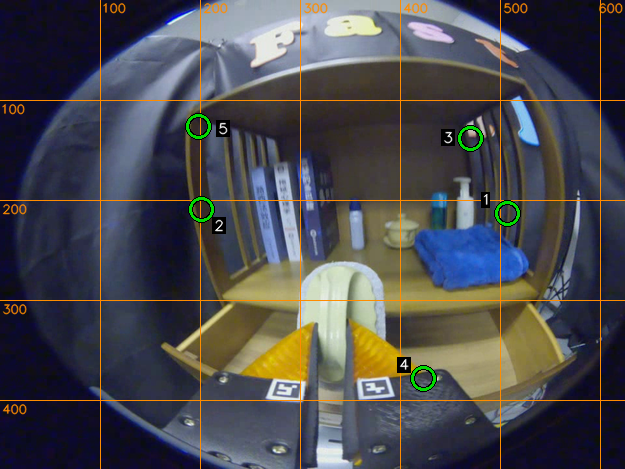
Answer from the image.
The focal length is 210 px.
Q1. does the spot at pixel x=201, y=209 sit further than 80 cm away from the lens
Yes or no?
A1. No.

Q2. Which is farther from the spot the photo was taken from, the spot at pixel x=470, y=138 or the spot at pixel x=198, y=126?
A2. The spot at pixel x=470, y=138.

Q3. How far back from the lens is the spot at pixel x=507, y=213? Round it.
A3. 27 cm.

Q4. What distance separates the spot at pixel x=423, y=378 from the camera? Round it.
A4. 6 cm.

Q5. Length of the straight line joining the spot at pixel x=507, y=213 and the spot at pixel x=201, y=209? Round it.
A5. 55 cm.

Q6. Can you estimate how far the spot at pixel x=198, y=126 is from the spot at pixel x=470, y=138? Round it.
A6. 63 cm.

